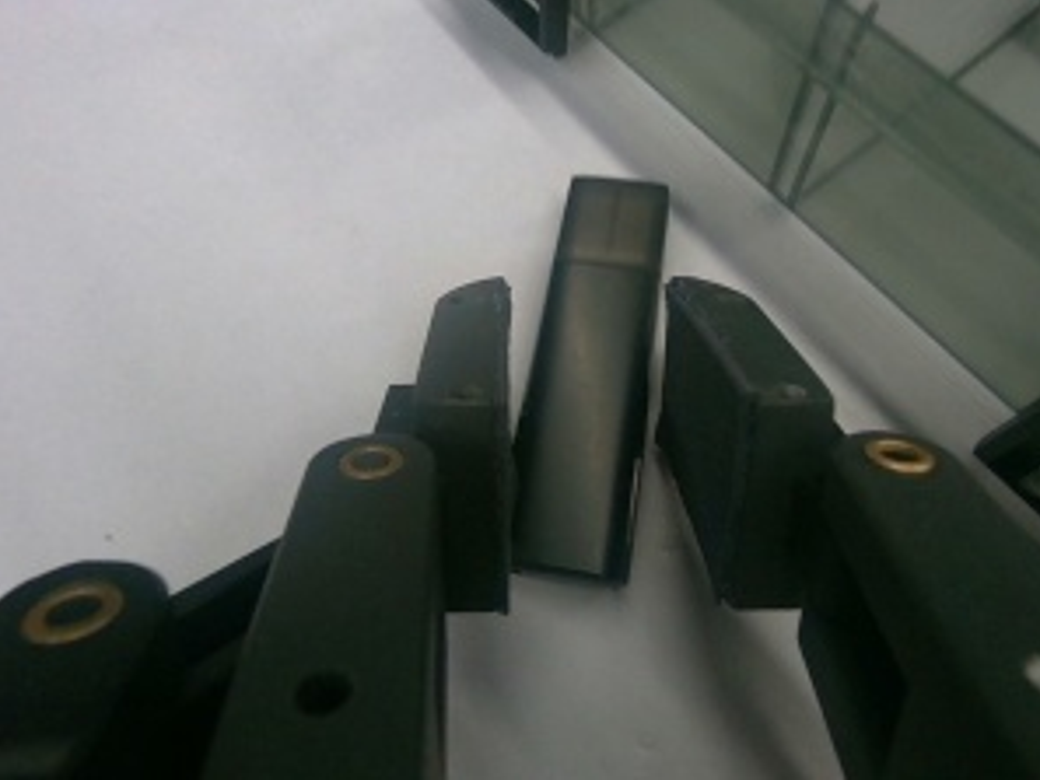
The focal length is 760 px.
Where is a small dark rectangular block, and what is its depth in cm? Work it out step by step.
Pixel: (590, 414)
Edges: (533, 369), (648, 384)
Span in pixels = sqrt((648 - 533)^2 + (384 - 369)^2) = 116 px
Actual span ≈ 1.5 cm
Depth = focal length * actual span / span in pixels = 760 * 1.5 / 116 = 9.8 cm
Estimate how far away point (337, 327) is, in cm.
12.2
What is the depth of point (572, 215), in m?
0.110
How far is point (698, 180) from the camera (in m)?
0.126
